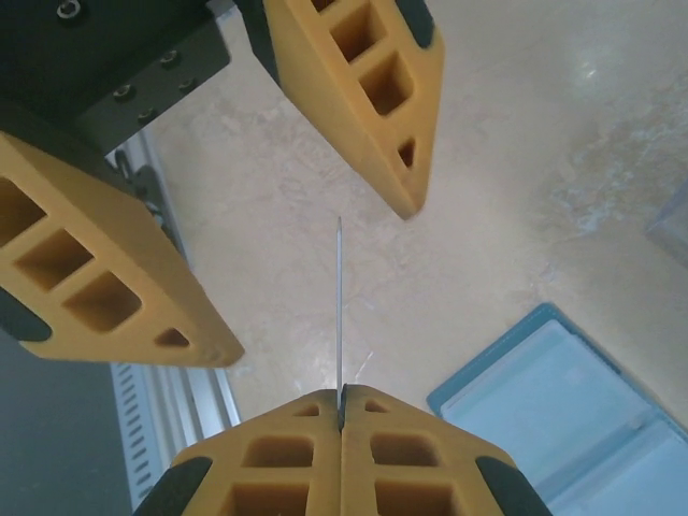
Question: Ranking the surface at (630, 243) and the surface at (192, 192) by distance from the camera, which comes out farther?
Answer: The surface at (192, 192)

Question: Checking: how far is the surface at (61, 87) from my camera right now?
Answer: 102 mm

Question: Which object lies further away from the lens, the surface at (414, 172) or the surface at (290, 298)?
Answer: The surface at (290, 298)

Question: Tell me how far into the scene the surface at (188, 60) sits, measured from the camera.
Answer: 122 mm

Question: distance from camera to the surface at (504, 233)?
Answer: 308 mm

